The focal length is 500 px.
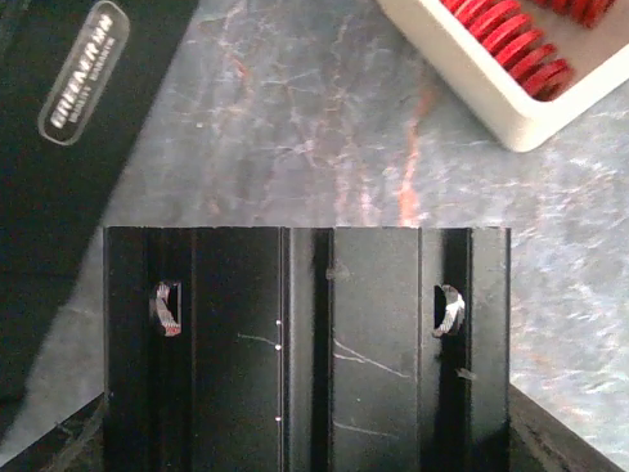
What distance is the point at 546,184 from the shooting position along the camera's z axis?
0.20 metres

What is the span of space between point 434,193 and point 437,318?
0.14 metres

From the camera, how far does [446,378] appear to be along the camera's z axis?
8.0 cm

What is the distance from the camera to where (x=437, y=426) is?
79 millimetres

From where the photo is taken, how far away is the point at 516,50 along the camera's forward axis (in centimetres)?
17.7

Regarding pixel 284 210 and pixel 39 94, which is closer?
pixel 39 94

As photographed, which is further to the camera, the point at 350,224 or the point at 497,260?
the point at 350,224

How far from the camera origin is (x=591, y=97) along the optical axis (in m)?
0.15

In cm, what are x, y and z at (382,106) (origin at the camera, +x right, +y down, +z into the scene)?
(3.1, -5.6, 22.4)

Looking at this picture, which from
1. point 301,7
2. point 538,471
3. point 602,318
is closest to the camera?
point 538,471

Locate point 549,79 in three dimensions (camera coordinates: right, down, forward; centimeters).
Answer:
(8.2, -5.4, 17.8)

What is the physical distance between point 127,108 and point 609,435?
0.795ft

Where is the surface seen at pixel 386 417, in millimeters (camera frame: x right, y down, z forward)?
(11, 28, 77)

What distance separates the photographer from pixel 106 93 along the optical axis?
0.22 m

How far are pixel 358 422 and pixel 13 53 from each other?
0.17 metres

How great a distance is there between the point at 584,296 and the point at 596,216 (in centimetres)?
3.1

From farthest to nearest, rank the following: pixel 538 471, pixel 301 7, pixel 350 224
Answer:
pixel 301 7
pixel 350 224
pixel 538 471

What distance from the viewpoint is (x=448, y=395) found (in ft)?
0.26

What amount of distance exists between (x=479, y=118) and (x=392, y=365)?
0.512 ft

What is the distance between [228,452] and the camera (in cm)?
7.5

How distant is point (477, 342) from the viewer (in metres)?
0.08

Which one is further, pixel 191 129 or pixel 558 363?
pixel 191 129

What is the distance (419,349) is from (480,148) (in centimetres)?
15.0
